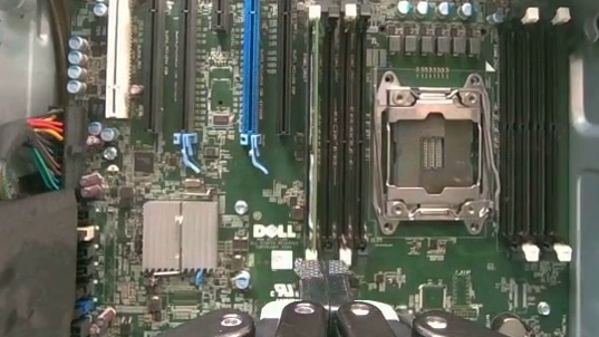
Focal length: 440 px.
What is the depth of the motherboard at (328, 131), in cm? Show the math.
Physical size ≈ 30.2 cm
Endpoints: (87, 138), (563, 126)
Size in pixels = √((563 − 87)² + (138 − 126)²) = 476 px
Distance = focal length × physical size / size in pixels = 440 × 30.2 / 476 = 27.9 cm
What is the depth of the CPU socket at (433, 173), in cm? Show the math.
Physical size ≈ 8.4 cm
Endpoints: (433, 87), (433, 220)
Size in pixels = 220 − 87 = 133 px
Distance = focal length × physical size / size in pixels = 440 × 8.4 / 133 = 27.8 cm
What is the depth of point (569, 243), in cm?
28.2
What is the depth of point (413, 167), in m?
0.279
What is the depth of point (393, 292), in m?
0.279
